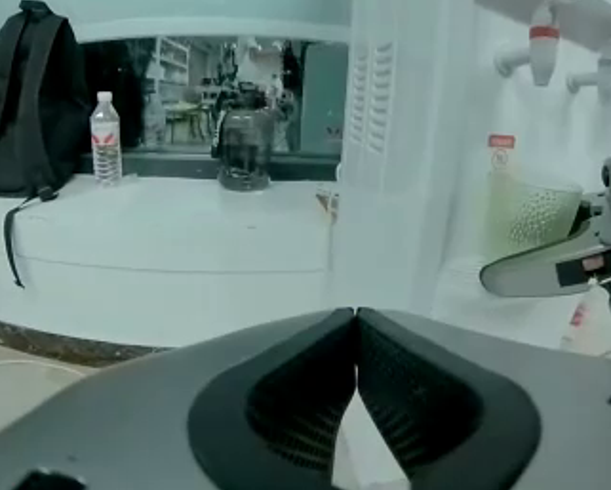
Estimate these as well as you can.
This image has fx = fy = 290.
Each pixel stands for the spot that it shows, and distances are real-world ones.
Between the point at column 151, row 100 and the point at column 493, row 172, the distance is 95 cm.
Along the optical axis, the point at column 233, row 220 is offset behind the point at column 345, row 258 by 8 cm.
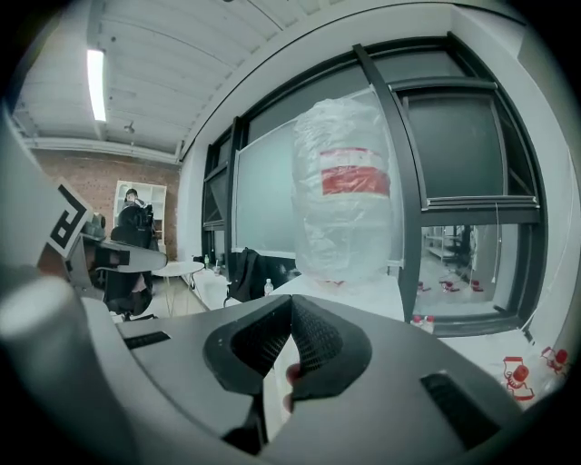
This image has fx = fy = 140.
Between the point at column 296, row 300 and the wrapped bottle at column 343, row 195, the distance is 22 cm.
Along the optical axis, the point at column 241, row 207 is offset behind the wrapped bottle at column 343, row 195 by 128 cm.
